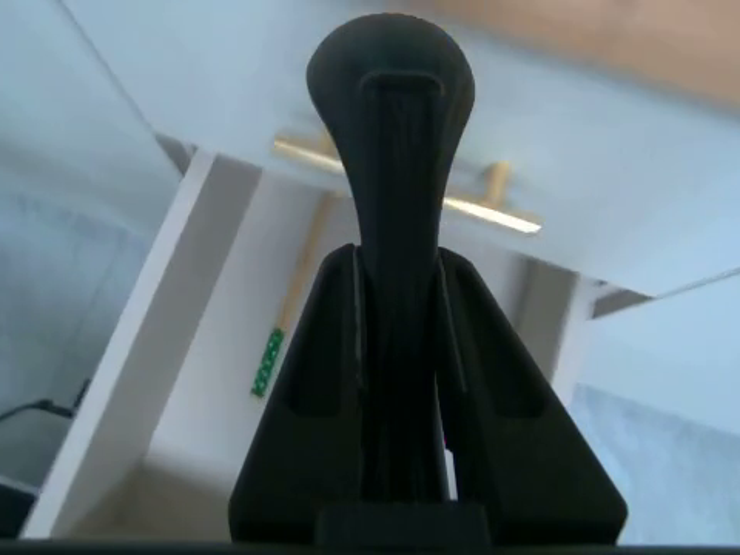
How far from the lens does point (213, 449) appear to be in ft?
1.73

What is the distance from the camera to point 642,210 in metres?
0.30

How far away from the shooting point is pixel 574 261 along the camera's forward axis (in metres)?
0.41

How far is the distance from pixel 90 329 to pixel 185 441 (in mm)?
567

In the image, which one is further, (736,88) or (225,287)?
(225,287)

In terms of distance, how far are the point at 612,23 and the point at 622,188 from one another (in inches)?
4.46

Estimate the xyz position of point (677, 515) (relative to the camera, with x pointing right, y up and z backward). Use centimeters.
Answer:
(53.8, -41.8, -89.0)

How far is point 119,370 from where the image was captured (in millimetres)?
385

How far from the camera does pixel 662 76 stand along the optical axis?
0.618 ft

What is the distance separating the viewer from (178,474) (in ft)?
1.70

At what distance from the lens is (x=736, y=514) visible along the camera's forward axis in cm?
89.4

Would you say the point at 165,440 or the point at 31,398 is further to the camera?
the point at 31,398

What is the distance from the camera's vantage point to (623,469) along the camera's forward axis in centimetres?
90.6

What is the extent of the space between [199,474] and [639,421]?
0.78m

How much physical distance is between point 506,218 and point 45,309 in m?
0.98

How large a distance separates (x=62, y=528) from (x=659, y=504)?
930 millimetres

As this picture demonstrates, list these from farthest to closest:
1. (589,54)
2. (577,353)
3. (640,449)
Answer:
(640,449), (577,353), (589,54)

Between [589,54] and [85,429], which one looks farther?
[85,429]

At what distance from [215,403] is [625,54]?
48.1 cm

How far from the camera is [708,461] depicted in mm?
914

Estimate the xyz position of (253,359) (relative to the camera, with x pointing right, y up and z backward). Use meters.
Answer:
(-0.126, -0.089, -0.542)

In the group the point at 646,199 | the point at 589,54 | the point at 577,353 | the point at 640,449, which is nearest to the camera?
the point at 589,54

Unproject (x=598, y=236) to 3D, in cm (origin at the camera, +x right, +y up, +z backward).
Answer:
(15.9, 2.9, -35.3)
